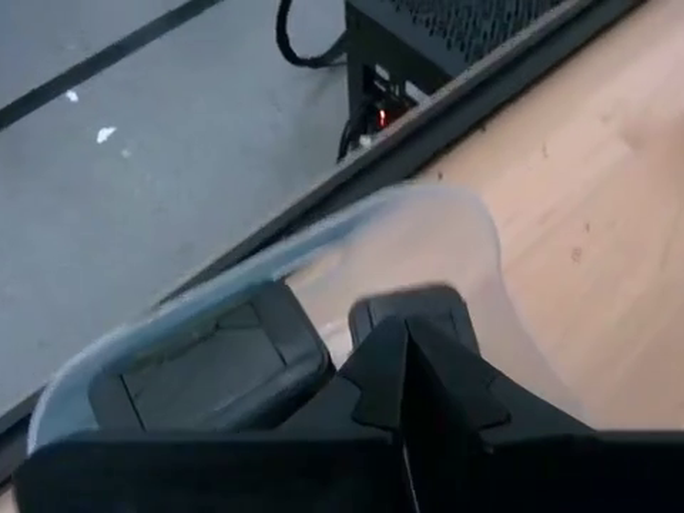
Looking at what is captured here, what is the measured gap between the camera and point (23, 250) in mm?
1140

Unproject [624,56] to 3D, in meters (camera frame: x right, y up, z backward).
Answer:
(0.158, 0.112, -0.251)

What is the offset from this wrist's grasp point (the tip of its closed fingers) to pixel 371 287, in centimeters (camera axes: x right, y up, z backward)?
(0.0, 0.6, -10.0)

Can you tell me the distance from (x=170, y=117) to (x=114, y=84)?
0.682 ft

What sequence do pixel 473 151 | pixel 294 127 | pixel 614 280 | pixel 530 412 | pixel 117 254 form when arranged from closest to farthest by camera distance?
pixel 530 412 → pixel 614 280 → pixel 473 151 → pixel 117 254 → pixel 294 127

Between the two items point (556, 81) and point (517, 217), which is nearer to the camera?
point (517, 217)

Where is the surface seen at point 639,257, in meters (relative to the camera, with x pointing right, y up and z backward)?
(0.139, 0.000, -0.210)

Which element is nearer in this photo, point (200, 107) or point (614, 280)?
point (614, 280)

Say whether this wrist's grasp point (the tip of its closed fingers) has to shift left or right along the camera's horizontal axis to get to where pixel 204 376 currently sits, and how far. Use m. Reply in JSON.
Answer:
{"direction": "left", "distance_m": 0.047}

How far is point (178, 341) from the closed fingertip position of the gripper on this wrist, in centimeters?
5.5

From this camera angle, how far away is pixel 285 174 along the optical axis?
3.844 feet

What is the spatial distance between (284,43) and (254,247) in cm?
106.6

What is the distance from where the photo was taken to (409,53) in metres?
0.62

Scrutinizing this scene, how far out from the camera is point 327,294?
0.683 feet

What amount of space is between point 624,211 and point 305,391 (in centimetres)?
18.8

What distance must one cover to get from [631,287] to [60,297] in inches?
46.87

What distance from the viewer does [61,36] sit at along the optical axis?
1373mm

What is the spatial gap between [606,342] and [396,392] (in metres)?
0.17

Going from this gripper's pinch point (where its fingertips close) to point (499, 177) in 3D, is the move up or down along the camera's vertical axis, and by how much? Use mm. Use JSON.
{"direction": "up", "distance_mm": 59}

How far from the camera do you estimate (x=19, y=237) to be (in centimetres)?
115.3

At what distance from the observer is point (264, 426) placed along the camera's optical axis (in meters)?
0.11

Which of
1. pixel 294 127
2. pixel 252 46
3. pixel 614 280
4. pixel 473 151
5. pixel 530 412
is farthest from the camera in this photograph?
pixel 252 46

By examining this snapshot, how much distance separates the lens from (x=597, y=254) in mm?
211

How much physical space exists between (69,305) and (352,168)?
1.09m

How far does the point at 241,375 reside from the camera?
11.2cm

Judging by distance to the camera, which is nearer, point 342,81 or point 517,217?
point 517,217

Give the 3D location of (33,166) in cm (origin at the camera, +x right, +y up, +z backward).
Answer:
(-80.2, 23.5, -122.1)
